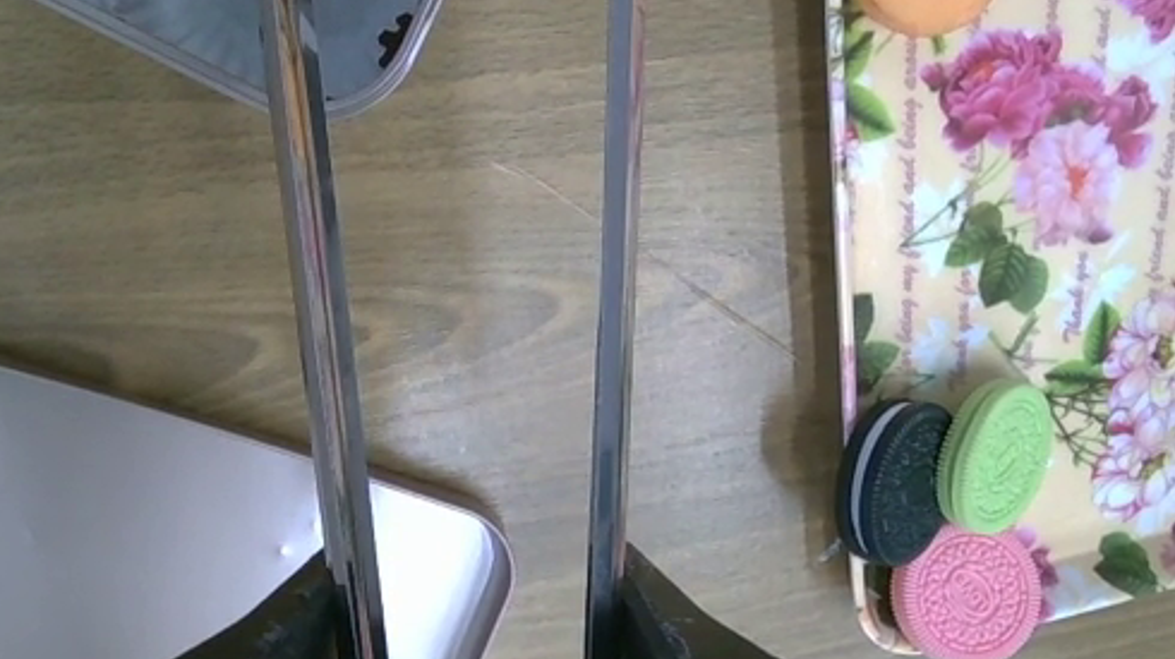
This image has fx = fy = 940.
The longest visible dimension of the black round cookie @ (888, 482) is 1.7 inches.
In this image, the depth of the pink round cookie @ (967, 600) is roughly 10.9 inches.
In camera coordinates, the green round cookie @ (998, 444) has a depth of 10.1 inches.
